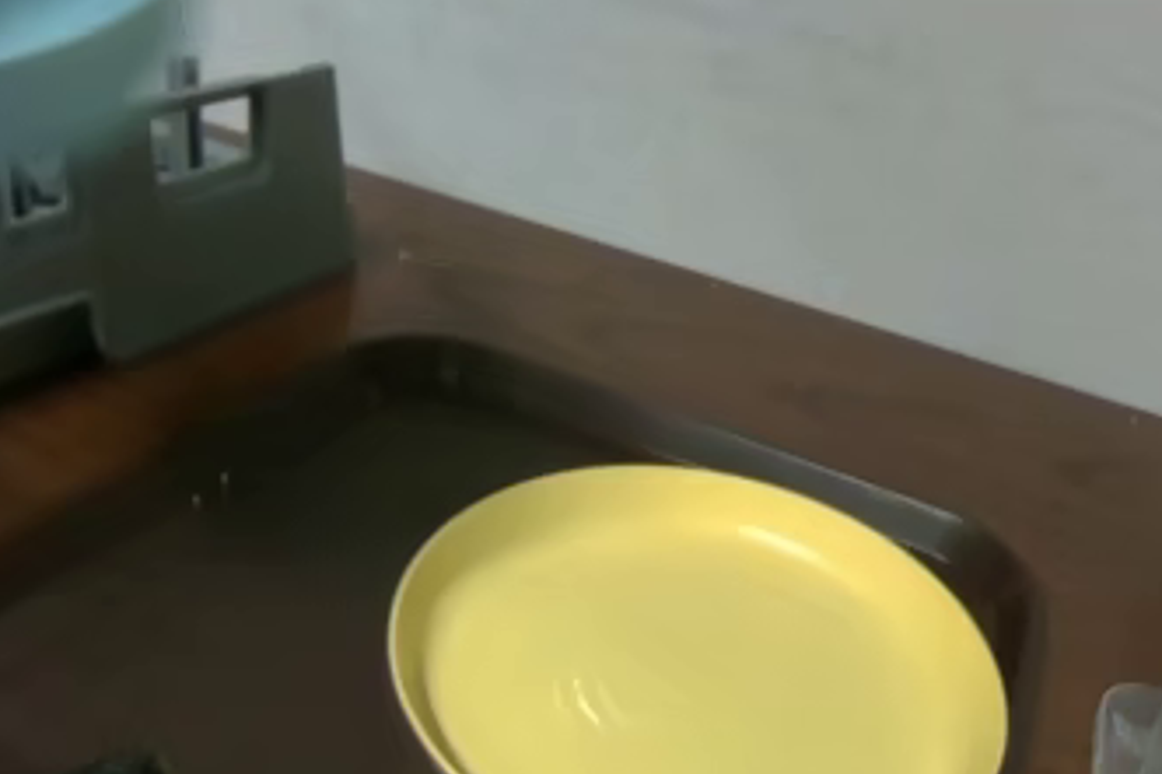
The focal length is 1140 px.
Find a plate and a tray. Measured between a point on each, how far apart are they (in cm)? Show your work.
Plate: pixel (694, 670), depth ≈ 35.6 cm
Tray: pixel (166, 632), depth ≈ 33.2 cm
Difference across the image ≈ 15.5 cm
Depth difference = 35.6 − 33.2 = 2.4 cm
Straight-line distance = √(difference across the image² + depth difference²) = √(15.5² + 2.4²) = 15.7 cm
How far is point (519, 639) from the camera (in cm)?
35.4
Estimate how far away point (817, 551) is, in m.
0.41
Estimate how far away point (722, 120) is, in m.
0.61
